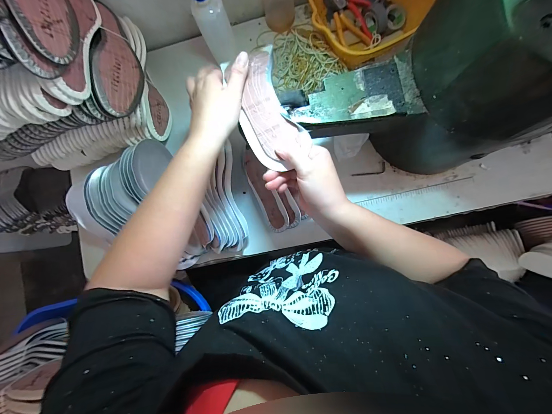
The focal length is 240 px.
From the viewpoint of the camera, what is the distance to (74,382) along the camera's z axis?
19.4cm

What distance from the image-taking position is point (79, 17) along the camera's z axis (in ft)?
1.11

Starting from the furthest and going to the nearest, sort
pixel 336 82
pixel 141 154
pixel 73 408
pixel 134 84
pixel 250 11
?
1. pixel 250 11
2. pixel 141 154
3. pixel 134 84
4. pixel 336 82
5. pixel 73 408

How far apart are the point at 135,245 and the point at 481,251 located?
0.93 m

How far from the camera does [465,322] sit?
185 mm

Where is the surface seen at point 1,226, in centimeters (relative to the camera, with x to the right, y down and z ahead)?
(-105.9, 7.4, 91.3)

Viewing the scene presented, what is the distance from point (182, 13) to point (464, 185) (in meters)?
0.67

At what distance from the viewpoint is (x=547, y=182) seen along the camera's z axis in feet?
1.49

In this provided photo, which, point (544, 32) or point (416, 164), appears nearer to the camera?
point (544, 32)

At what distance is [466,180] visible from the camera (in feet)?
1.54

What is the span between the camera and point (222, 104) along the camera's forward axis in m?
0.31

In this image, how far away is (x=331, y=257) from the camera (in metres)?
0.31

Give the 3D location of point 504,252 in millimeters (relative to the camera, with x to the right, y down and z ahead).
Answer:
(684, 136, 709)

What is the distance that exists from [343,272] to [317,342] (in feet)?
0.26

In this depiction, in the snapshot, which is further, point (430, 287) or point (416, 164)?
point (416, 164)

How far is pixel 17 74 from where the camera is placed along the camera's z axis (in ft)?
0.96

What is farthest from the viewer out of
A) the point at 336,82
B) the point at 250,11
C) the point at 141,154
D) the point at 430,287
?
the point at 250,11

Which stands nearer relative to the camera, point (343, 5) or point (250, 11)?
point (343, 5)

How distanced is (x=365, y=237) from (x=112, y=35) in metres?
0.51

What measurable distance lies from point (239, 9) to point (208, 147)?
41.2 centimetres

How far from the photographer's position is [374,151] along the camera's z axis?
496mm

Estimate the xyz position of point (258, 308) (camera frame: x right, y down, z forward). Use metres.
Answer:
(-0.018, 0.104, 0.244)

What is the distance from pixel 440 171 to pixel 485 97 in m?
0.25
